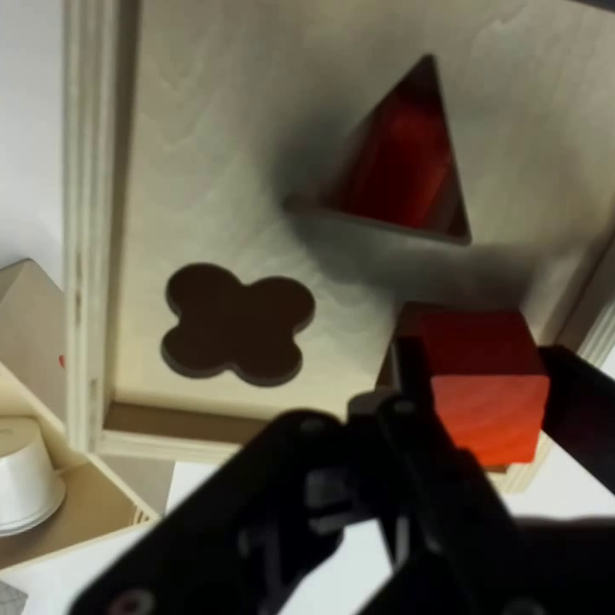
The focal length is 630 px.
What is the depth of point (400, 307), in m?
0.169
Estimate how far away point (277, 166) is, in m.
0.138
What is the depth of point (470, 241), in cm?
15.6
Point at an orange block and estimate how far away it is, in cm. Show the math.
Location: (488, 377)
Edges: (475, 312), (506, 463)
Size in pixels = sqrt((506 - 475)**2 + (463 - 312)**2) = 154 px
Real size ~ 4.0 cm
Depth = focal length * real size / size in pixels = 630 * 4.0 / 154 = 16.4 cm
